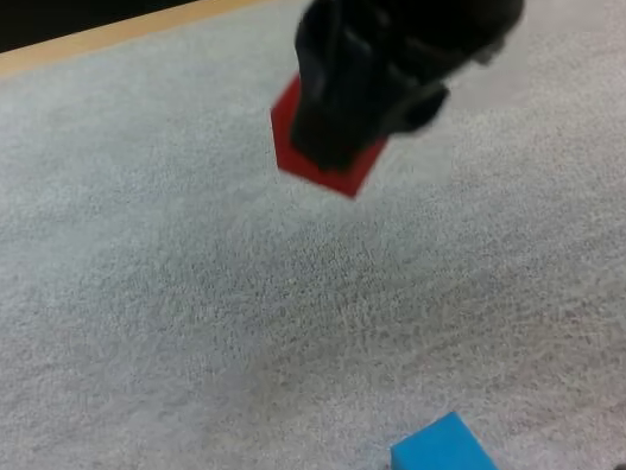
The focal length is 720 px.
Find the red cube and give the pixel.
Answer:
[339,180]

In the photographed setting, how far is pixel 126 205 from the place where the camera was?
491mm

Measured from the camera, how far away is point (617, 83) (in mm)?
516

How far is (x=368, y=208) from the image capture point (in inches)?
18.56

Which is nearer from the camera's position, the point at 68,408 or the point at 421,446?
the point at 421,446

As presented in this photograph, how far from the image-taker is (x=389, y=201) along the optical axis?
1.552ft

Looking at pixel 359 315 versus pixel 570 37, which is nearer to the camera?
pixel 359 315

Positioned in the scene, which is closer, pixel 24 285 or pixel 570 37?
pixel 24 285

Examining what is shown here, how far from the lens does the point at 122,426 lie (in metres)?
0.398

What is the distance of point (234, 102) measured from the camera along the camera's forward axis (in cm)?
53.9

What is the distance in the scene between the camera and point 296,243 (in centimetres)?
46.0

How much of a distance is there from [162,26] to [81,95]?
9.2 centimetres

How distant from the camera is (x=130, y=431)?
1.301 ft

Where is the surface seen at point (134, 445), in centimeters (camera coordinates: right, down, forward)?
(-9.7, 11.4, 39.2)

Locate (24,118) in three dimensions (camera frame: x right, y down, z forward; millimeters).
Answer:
(-216, -87, 548)

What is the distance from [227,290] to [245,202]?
0.224ft

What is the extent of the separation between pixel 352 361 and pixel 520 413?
3.72 inches

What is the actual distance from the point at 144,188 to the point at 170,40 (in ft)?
0.494
